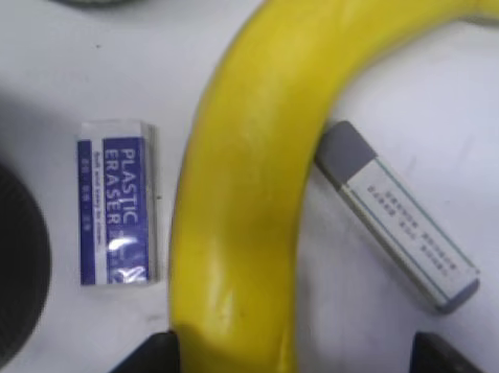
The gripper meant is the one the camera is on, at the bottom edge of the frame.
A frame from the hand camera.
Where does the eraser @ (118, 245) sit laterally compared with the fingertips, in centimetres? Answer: left: 5.1 centimetres
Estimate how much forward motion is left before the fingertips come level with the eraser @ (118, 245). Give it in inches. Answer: approx. 1.5 inches
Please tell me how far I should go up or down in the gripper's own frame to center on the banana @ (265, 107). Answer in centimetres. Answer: up: 5.6 centimetres
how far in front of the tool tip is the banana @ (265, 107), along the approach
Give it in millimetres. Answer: approx. 32 millimetres
